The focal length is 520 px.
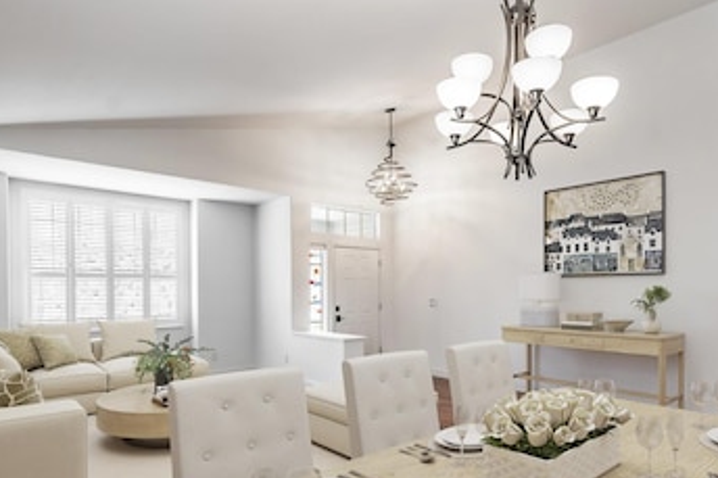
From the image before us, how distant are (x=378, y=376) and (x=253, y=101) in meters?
3.57

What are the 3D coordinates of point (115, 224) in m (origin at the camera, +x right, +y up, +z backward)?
(-2.75, 0.12, -6.55)

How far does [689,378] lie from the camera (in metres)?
3.89

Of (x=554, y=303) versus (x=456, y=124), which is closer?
(x=456, y=124)

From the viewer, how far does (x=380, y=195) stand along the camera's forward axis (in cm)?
567

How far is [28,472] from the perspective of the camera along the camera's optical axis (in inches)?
90.1

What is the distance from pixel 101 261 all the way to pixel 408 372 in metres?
5.30

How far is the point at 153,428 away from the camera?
367 cm

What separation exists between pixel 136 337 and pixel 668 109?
569 cm

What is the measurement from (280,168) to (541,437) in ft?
18.1

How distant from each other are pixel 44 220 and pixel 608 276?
586 cm

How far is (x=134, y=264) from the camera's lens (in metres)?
6.63

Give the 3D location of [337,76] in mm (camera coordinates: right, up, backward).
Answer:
(-131, 1331, -4564)

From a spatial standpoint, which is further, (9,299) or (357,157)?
(357,157)

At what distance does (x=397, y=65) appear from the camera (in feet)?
14.7

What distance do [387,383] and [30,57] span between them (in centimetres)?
285

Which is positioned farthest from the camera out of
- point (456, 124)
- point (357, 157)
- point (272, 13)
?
point (357, 157)

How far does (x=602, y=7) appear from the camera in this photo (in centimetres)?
389

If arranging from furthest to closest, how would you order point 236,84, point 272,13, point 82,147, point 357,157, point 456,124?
point 357,157
point 82,147
point 236,84
point 272,13
point 456,124

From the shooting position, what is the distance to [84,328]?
5.72 metres

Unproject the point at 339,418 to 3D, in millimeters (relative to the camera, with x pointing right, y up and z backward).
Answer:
(-109, -1236, -3473)

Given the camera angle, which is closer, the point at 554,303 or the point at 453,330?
the point at 554,303

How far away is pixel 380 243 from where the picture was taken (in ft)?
23.3
